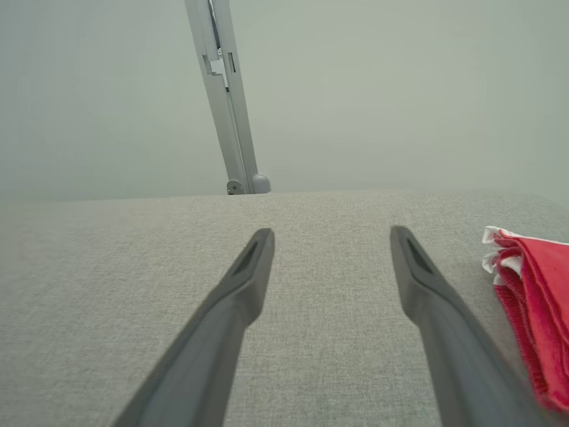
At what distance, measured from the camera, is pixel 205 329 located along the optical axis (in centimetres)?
6.9

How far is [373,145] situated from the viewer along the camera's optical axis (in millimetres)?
647

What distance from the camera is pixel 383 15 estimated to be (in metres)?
0.509

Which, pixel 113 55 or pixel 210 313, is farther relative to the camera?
pixel 113 55

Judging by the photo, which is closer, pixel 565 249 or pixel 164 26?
pixel 565 249

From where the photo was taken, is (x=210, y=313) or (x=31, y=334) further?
(x=31, y=334)

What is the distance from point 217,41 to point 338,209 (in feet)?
1.454

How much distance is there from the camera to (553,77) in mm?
518

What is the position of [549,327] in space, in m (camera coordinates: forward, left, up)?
(0.138, -0.142, -0.061)

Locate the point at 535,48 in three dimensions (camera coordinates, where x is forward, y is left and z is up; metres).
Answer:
(0.496, -0.485, 0.323)

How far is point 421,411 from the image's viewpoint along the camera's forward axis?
154 mm

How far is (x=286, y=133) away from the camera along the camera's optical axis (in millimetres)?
658

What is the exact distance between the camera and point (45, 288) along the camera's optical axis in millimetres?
272

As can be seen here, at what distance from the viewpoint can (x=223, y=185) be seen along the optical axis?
0.738m

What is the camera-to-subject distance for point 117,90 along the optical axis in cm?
63.5

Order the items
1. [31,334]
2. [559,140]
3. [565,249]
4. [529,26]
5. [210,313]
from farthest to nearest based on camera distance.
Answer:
[559,140] > [529,26] > [31,334] > [565,249] > [210,313]

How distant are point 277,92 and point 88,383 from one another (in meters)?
0.559

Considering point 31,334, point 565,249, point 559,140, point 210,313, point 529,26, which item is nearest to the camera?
point 210,313

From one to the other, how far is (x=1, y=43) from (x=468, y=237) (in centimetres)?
88.6

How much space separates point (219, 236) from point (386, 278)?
0.171 m

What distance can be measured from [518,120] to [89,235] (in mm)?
792

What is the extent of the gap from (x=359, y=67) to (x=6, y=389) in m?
0.634

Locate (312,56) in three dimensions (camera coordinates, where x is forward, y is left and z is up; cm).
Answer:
(56.3, -5.4, 30.5)
